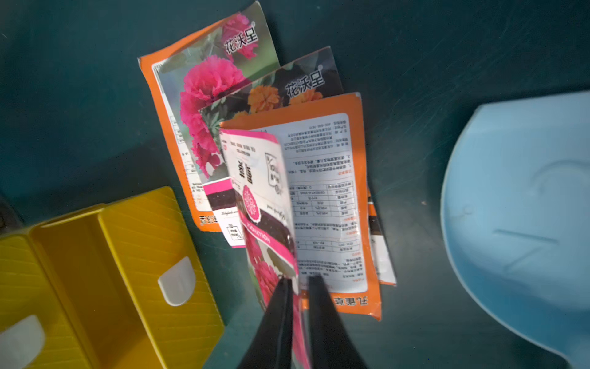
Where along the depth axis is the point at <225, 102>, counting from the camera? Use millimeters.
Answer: Roughly 169 mm from the viewpoint.
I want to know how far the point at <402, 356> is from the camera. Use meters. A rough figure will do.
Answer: The depth is 0.18 m.
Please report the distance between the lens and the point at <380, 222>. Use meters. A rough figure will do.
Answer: Approximately 0.16 m.
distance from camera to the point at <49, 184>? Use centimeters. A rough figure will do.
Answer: The camera is 34 cm from the point at <49, 184>.
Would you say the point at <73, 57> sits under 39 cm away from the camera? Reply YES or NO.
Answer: YES
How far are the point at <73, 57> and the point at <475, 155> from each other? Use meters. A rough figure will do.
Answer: About 0.40 m, straight-line.
